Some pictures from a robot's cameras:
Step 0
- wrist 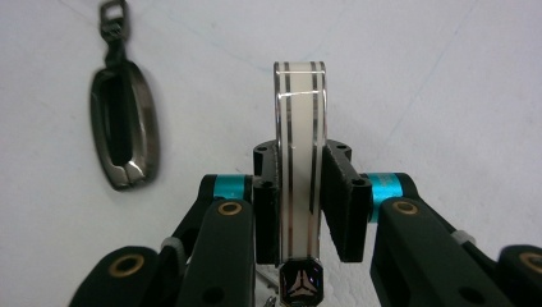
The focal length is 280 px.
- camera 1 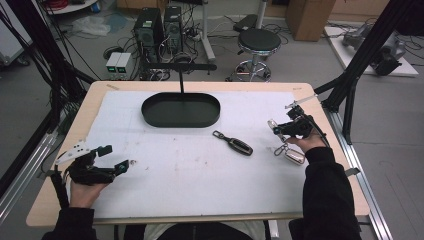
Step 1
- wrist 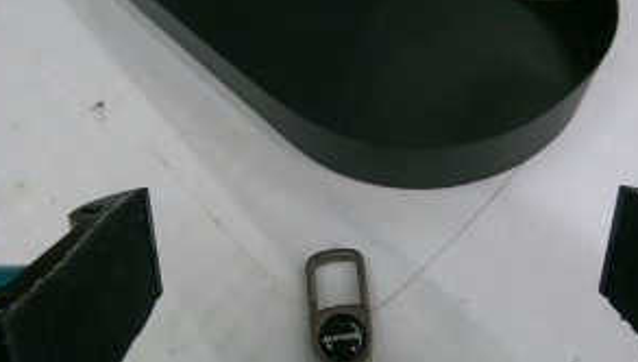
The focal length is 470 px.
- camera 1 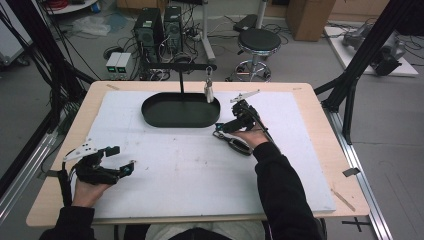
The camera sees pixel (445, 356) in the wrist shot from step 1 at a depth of 0.154 meters.
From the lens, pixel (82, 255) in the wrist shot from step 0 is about 0.165 meters away.
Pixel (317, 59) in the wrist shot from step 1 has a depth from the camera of 0.224 meters.
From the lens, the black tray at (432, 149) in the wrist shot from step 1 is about 0.160 meters away.
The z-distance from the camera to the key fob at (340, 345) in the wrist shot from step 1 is 0.151 meters.
